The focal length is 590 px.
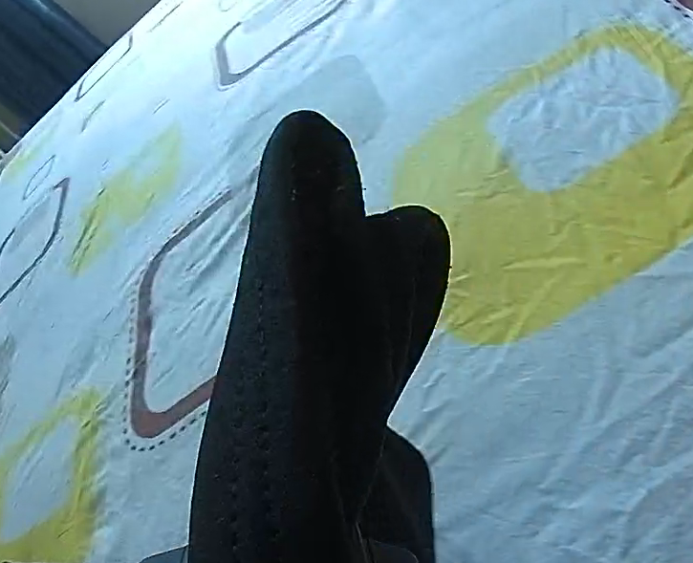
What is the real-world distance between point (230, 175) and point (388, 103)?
0.19 meters

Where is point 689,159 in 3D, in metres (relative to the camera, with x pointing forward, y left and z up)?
(0.303, -0.206, 0.078)

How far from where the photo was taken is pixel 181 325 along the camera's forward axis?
0.49 m

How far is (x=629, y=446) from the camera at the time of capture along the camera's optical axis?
0.784 ft

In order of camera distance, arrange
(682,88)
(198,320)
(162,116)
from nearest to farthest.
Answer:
(682,88), (198,320), (162,116)

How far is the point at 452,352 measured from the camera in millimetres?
322

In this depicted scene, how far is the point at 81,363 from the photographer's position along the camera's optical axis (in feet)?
1.84

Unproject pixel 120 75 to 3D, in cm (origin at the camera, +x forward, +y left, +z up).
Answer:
(115.0, 47.1, 46.0)

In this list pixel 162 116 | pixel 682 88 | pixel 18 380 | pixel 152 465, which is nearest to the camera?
pixel 682 88

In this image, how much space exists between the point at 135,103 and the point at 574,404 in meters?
0.93

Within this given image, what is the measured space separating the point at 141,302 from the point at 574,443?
0.43 meters

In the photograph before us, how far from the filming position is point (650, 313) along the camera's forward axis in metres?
0.27

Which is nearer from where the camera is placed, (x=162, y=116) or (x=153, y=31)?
(x=162, y=116)

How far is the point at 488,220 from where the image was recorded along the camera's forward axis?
363mm

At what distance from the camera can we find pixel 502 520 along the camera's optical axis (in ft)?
0.82

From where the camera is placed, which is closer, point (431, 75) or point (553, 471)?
point (553, 471)

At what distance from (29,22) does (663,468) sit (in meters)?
3.15

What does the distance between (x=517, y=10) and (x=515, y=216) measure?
0.25 m

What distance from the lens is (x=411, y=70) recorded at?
1.681ft

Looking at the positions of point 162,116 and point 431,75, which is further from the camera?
point 162,116

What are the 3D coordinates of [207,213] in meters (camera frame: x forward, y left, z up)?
(0.571, 0.136, 0.069)

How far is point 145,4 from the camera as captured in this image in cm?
269.5

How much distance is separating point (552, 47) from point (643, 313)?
0.25 metres
